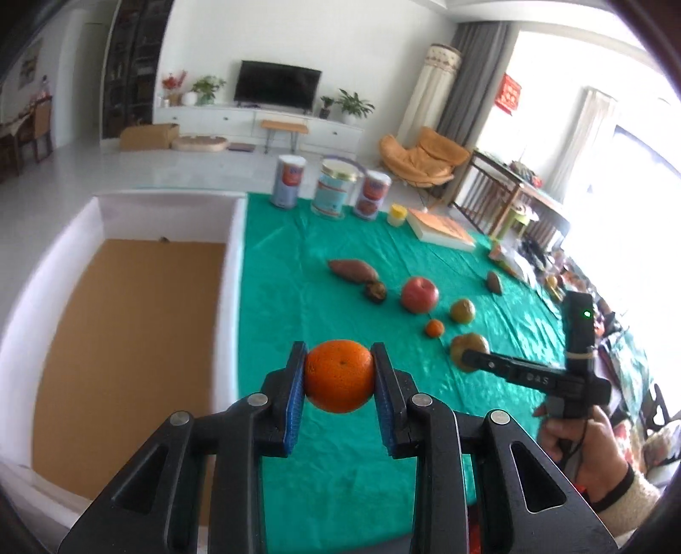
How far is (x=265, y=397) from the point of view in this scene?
0.08 meters

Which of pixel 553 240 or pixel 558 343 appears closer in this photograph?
pixel 558 343

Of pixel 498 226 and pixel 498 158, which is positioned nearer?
pixel 498 226

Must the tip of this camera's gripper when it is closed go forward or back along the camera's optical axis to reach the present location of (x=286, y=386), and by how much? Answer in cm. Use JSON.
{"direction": "back", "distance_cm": 4.8}

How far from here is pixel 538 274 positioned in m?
0.91

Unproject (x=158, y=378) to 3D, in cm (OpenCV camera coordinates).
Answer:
(-21.0, 11.3, 24.2)

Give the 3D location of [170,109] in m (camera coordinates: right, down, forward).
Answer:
(-1.722, -1.789, 1.876)

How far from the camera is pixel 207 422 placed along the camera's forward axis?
68 mm

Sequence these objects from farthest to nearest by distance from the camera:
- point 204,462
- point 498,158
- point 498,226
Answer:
point 498,158 > point 498,226 > point 204,462

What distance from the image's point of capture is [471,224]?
2.29 m

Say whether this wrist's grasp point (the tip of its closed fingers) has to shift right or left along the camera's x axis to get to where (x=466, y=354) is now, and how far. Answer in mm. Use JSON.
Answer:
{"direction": "right", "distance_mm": 142}

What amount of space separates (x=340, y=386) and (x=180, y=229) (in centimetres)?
41.7

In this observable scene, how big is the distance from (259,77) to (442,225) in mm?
2583

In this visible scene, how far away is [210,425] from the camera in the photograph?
6.7cm

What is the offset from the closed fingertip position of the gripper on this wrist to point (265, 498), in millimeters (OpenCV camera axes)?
(-72, 185, 62)

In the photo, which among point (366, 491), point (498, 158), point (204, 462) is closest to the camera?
point (204, 462)

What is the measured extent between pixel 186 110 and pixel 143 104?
1.923ft

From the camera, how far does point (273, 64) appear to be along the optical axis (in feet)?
6.42

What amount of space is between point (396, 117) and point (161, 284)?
313.2 centimetres

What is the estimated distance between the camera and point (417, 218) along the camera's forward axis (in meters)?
0.70

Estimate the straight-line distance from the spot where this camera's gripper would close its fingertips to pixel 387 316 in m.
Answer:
0.31

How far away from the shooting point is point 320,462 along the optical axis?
0.24 metres

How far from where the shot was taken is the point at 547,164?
2346 mm

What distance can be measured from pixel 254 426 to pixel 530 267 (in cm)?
95.4

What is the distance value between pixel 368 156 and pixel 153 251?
9.757 ft

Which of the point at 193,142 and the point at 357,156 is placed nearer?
the point at 193,142

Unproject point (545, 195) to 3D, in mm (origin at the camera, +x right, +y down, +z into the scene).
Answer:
(2107, -876, 1932)
